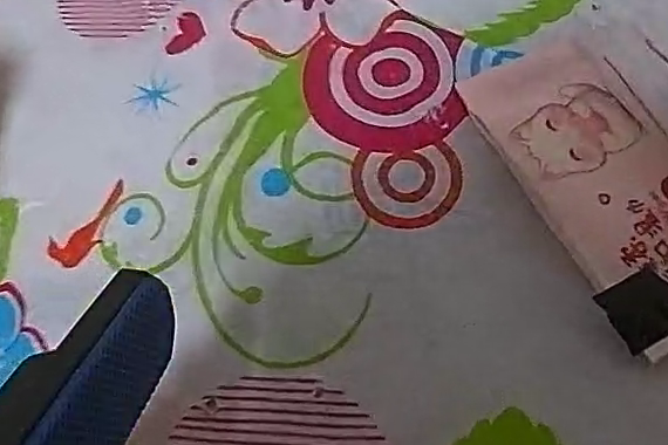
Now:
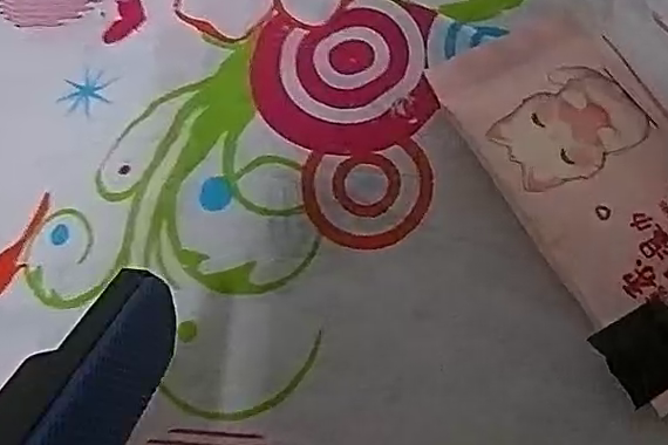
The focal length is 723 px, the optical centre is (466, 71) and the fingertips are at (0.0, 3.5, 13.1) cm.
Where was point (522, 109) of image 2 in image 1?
[537, 116]
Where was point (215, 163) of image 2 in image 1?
[274, 157]
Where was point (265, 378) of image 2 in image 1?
[321, 333]
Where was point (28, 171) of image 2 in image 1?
[102, 161]
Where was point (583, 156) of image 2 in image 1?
[588, 154]
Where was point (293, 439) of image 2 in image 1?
[345, 383]
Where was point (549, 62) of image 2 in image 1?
[559, 79]
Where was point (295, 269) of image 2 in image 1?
[346, 244]
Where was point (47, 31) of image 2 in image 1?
[112, 41]
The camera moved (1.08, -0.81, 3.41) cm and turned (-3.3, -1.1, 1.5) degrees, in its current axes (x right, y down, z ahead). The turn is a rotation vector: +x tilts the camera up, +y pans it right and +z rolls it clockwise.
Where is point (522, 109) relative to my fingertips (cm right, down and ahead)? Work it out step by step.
Match in image 1: (537, 116)
Lens distortion: small
With the camera's turn undone = (537, 116) rotated by (3.3, 1.1, -1.5) degrees = (552, 72)
Disparity in y = 72 − 109 = -37 px
Pixels from centre = 72 − 71 = 1 px
Depth = (focal length × move down − pixels from centre × move ahead) ÷ disparity = (723 × (-0.81) − 1 × 3.41) ÷ (-37) = (-585.63 − 3.41) ÷ (-37) = -589.04 ÷ (-37) = 15.9 cm
Right of the camera = (x − centre x) × depth ÷ focal length = (522 − 466) × 15.9 ÷ 723 = 1.2 cm
Down from the camera = (y − centre y) × depth ÷ focal length = (109 − 71) × 15.9 ÷ 723 = 0.8 cm
Offset = (right, down, depth) − fingertips = (1.2, 0.8, 15.9) − (0.0, 3.5, 13.1) = (1.2, -2.7, 2.8) cm
Would the fingertips close on that exact spot? no
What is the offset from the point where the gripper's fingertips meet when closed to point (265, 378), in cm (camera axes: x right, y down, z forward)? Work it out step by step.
Match in image 1: (321, 333)
Lens distortion: too large to triangulate
Estimated depth ≈ 13.2 cm
Right of the camera ≈ -4.0 cm
Down from the camera ≈ 6.2 cm
Offset = (right, down, depth) − fingertips = (-4.0, 6.2, 13.2) − (0.0, 3.5, 13.1) = (-4.0, 2.7, 0.1) cm
Would the fingertips close on that exact spot? no
